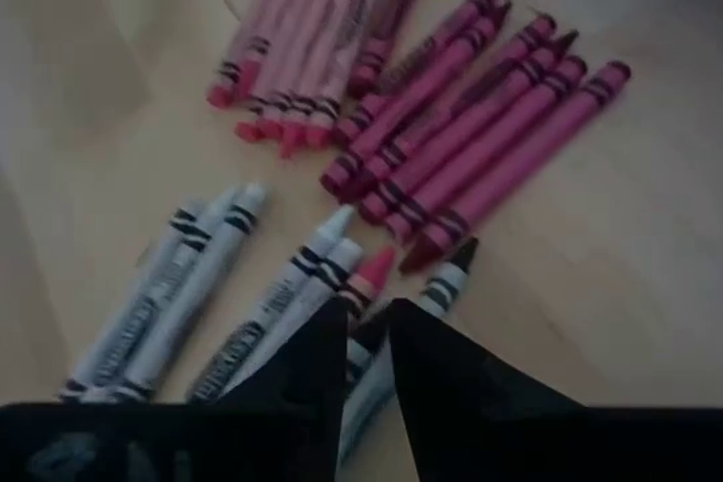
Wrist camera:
Do we move right or left to line up with the grey-silver crayons near (192, 301)? Left.
if the hand moves 1 cm straight ahead, does it still fall short of the grey-silver crayons near (192, 301)
Answer yes or no. Yes.
